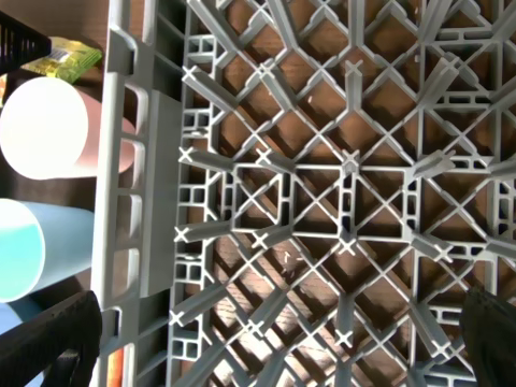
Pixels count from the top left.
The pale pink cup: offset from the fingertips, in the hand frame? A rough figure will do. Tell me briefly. Head 0.18m left, 0.01m up and 0.18m forward.
